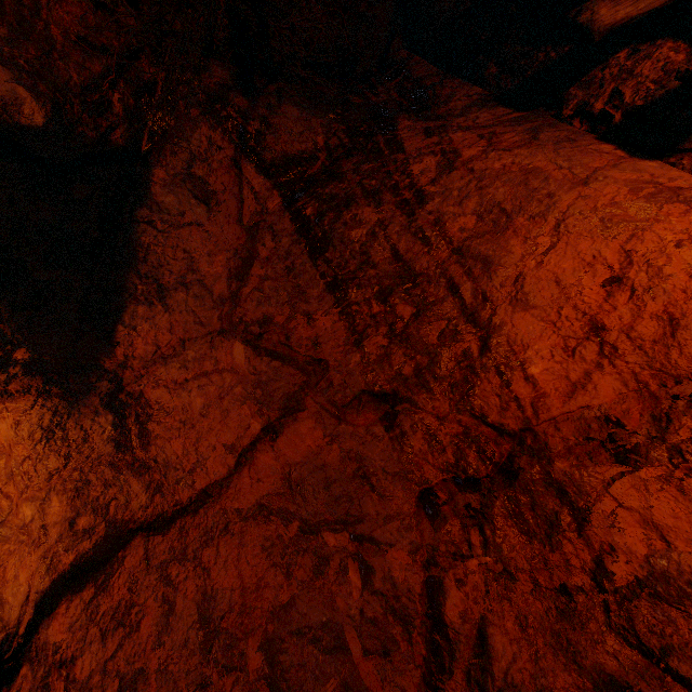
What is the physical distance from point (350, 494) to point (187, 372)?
4.14ft

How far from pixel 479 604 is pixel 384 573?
1.18ft

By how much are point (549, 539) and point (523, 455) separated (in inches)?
10.7

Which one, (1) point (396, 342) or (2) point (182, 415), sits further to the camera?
(2) point (182, 415)

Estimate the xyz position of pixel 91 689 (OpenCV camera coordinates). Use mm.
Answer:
(-1094, 1475, 1486)

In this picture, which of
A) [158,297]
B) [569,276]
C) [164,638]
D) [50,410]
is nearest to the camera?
[569,276]

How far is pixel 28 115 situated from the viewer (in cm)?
202

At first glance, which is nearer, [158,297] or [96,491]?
[96,491]

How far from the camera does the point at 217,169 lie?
7.77 ft

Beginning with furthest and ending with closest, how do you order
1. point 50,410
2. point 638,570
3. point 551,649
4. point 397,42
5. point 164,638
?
point 397,42 > point 50,410 > point 164,638 > point 551,649 > point 638,570

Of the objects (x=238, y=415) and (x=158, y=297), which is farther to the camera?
(x=158, y=297)

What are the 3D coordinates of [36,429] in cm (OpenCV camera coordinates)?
(-174, 47, 194)

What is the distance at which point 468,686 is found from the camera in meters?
1.17

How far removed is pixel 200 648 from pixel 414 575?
1.03 m

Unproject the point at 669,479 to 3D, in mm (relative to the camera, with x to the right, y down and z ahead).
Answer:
(975, 402, 1042)

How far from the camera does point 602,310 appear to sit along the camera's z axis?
1277mm

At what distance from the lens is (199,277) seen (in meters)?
2.37

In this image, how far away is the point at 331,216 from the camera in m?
1.98

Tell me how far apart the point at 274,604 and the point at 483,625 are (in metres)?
0.88

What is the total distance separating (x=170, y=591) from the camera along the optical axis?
1.64 meters

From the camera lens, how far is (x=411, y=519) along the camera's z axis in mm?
1412

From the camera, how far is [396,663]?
50.6 inches

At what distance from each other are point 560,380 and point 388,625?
1.14 metres
